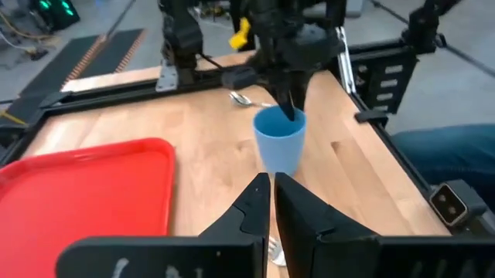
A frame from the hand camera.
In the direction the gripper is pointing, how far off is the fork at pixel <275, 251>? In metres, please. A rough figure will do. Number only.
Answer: 0.16
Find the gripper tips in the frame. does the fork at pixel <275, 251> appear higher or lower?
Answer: lower
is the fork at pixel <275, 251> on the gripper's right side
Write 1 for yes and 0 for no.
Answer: 1
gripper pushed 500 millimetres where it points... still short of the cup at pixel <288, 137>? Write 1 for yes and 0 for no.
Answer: 0
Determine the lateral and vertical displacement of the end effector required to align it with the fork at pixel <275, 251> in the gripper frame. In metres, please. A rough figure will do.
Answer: right: 0.02, down: 0.19
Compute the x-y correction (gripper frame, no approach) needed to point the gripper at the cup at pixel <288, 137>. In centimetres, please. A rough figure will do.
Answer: right: 4, down: 6
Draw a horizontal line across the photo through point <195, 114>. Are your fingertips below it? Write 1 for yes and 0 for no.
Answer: 1
